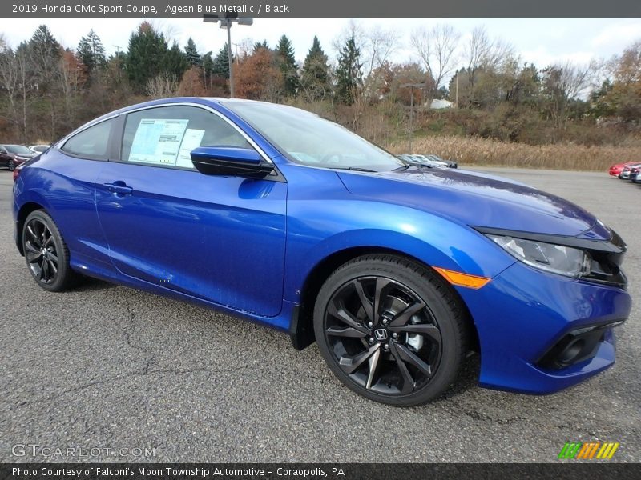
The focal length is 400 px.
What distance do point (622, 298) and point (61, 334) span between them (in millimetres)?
3098

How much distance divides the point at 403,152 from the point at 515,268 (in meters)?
38.6

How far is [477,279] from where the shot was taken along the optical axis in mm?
1618

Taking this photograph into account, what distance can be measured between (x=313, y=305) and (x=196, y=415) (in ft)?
2.49

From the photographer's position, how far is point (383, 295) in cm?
184

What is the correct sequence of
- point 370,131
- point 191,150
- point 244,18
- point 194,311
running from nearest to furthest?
point 191,150 → point 194,311 → point 244,18 → point 370,131

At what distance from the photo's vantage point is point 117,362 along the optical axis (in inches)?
89.4

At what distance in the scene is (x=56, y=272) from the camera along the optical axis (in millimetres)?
3213

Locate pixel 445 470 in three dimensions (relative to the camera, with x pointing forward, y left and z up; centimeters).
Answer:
(156, -48, -89)

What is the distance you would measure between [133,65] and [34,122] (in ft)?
77.5

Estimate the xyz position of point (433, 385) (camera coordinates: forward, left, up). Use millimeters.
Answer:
(1789, -498, -644)

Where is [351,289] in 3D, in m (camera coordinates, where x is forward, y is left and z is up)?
(1.91, -0.15, -0.23)

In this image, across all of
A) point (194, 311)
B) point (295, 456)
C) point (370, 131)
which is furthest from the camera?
point (370, 131)

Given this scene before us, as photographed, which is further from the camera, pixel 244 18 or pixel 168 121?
pixel 244 18

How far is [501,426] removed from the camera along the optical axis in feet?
5.90

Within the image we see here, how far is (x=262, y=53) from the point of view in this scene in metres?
54.2

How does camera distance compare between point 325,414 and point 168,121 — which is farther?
point 168,121

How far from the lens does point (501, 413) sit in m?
1.89

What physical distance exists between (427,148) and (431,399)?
39338 mm

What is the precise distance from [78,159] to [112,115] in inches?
16.4

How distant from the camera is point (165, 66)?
64.4m

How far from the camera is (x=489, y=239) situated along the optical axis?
5.38 feet
